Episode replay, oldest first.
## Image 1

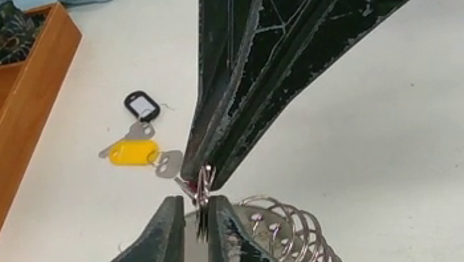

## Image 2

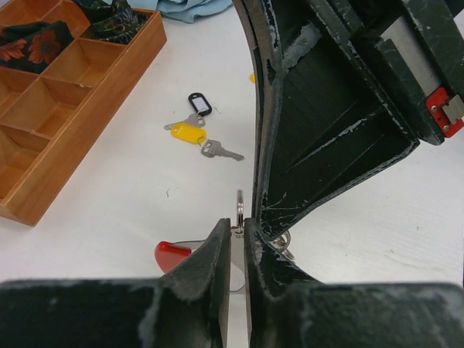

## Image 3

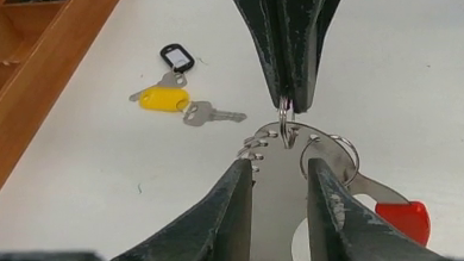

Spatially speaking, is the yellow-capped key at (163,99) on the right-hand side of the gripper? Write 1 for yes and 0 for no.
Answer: 0
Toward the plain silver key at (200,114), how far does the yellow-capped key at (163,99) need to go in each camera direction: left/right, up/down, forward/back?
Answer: right by 3.5 cm, down by 1.2 cm, back by 1.6 cm
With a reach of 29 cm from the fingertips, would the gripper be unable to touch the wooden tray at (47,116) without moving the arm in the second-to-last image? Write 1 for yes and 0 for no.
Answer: 1
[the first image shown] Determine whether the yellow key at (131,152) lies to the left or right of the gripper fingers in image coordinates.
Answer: left
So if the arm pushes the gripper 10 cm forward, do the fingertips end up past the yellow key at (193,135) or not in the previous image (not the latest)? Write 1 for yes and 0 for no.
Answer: 0
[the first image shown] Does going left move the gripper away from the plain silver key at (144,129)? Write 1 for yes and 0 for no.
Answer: 0
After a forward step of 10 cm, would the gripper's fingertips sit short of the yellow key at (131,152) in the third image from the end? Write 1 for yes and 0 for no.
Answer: 1
